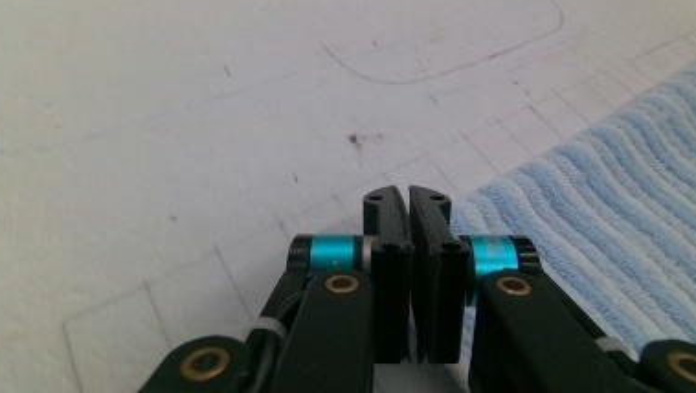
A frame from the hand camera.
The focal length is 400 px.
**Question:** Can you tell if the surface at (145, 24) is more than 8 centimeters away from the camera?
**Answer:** yes

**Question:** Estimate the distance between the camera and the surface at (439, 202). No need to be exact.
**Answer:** approx. 9 centimeters

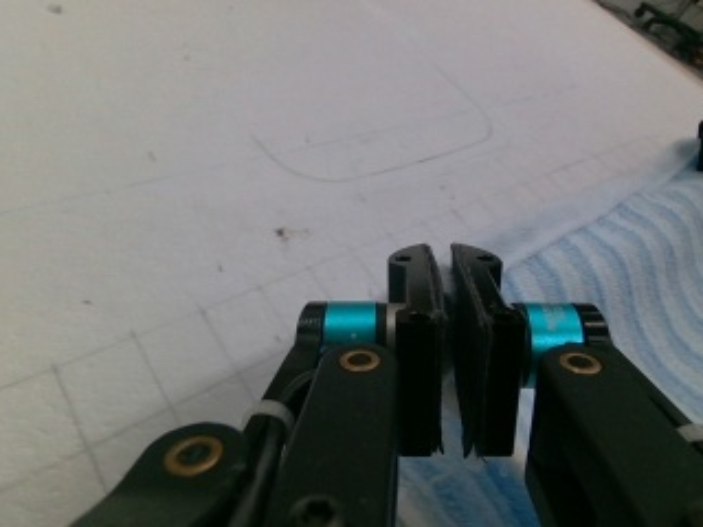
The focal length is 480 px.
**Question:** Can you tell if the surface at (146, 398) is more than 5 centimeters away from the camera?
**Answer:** yes

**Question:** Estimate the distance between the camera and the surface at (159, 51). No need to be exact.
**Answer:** approx. 23 centimeters

